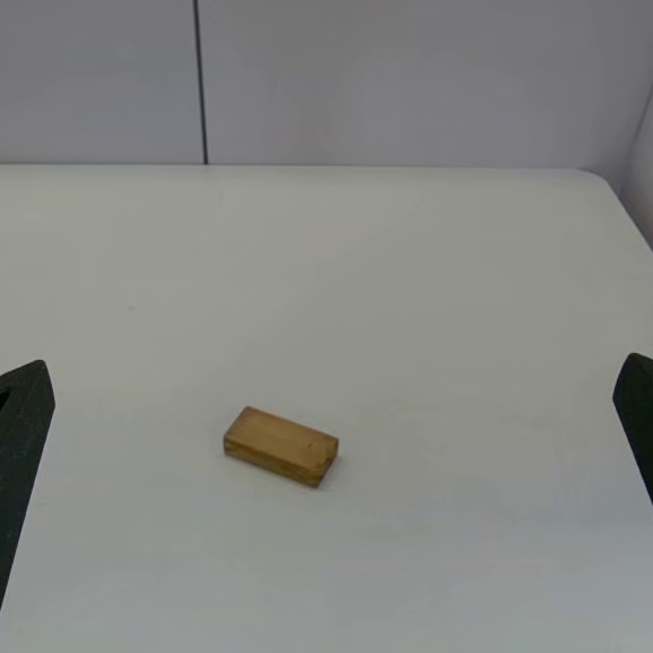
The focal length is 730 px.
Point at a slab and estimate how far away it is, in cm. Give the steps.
Pixel: (281, 446)
Endpoints: (230, 426), (331, 465)
Span in the image = √((331 − 230)² + (465 − 426)²) = 108 px
True span ≈ 6.7 cm
Depth = focal length × true span / span in the image = 730 × 6.7 / 108 = 45.3 cm
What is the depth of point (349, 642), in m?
0.355
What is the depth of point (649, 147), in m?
0.709
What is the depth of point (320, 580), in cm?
38.2
